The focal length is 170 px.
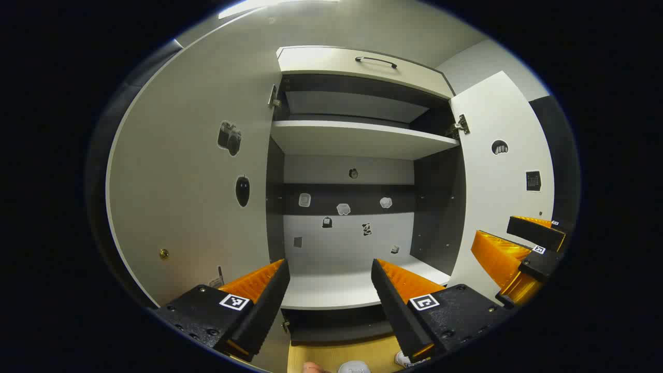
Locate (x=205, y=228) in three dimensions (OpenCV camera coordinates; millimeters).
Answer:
(-110, 39, 111)

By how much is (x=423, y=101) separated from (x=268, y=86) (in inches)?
17.67

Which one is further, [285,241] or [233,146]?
[285,241]

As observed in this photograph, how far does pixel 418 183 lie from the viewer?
0.559 metres

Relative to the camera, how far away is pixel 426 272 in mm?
395

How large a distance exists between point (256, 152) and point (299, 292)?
0.383m

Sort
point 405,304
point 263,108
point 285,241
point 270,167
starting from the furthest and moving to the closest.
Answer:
point 285,241 > point 270,167 > point 263,108 > point 405,304

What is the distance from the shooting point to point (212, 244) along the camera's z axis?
0.118 meters

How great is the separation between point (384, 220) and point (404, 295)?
52.7 centimetres

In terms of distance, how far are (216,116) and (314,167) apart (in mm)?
458

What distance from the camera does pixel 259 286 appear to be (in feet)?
0.302

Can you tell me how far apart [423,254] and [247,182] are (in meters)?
0.591

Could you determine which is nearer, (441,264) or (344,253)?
(441,264)

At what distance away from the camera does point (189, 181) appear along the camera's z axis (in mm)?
92

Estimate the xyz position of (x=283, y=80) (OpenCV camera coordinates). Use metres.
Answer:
(-0.127, -0.328, 0.334)

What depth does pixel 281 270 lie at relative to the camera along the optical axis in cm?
12.7

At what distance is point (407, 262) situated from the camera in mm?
504

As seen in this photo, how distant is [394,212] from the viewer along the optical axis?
580 mm

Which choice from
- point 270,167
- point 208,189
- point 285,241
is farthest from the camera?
point 285,241

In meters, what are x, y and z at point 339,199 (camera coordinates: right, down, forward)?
(0.028, 0.040, 0.575)

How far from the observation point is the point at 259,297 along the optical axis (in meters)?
0.078

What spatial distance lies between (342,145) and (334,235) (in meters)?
0.355

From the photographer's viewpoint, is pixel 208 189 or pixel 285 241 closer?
pixel 208 189
